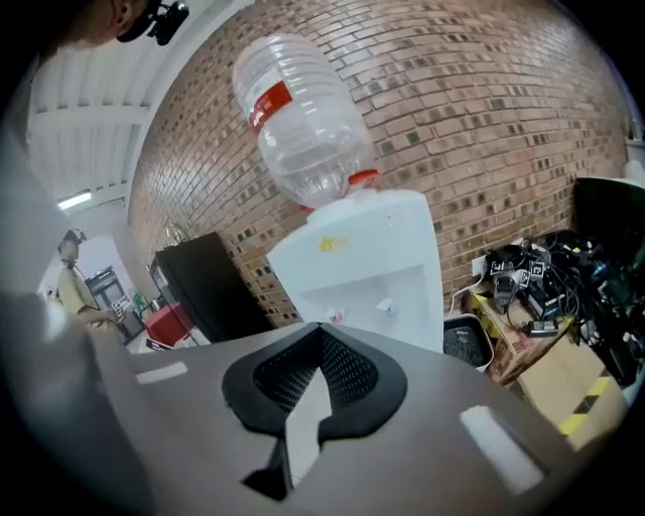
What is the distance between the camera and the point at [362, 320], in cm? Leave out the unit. 28.8
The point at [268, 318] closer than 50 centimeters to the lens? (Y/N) N
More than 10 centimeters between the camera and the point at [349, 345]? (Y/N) N
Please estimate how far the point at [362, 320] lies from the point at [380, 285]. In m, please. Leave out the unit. 0.097
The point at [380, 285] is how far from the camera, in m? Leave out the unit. 0.241
